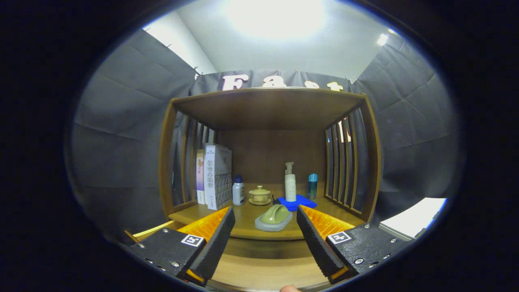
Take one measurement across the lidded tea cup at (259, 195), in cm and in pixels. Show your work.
Real size ≈ 8.3 cm
Opposite edges: (248, 195), (270, 195)
Size in the image = 270 - 248 = 22 px
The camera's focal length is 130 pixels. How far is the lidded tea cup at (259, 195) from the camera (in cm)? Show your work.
Depth = focal length × real size / size in the image = 130 × 8.3 / 22 = 49.0 cm
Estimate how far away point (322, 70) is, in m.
1.807
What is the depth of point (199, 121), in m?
0.465
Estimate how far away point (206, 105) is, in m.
0.349
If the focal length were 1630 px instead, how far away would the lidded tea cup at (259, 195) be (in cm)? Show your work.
Depth = focal length × real size / size in the image = 1630 × 8.3 / 22 = 615.0 cm
